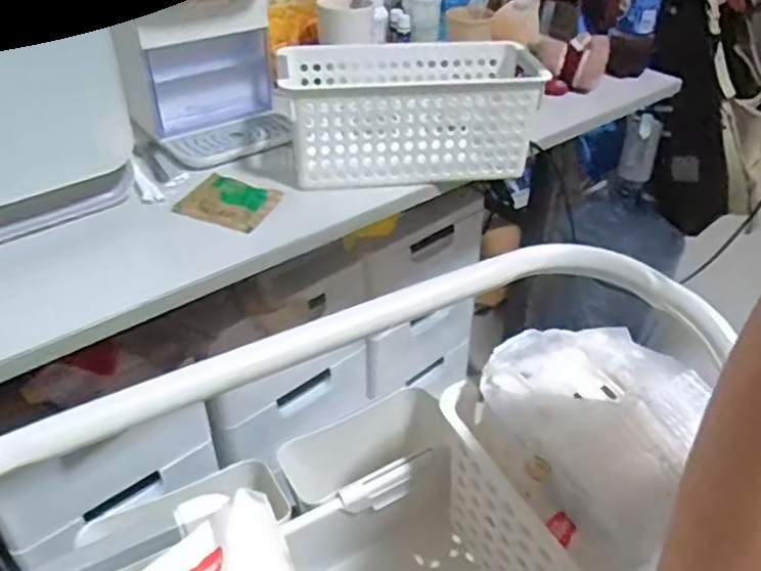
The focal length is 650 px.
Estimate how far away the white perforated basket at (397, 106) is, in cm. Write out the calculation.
Edge pixels: (276, 85), (551, 78)
Actual span ≈ 30.4 cm
Apparent span = √((551 − 276)² + (85 − 78)²) = 275 px
Depth = focal length × actual span / apparent span = 650 × 30.4 / 275 = 71.9 cm
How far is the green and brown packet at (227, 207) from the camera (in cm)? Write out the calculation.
Edge pixels: (172, 210), (282, 193)
Actual span ≈ 11.6 cm
Apparent span = √((282 − 172)² + (210 − 193)²) = 111 px
Depth = focal length × actual span / apparent span = 650 × 11.6 / 111 = 67.9 cm
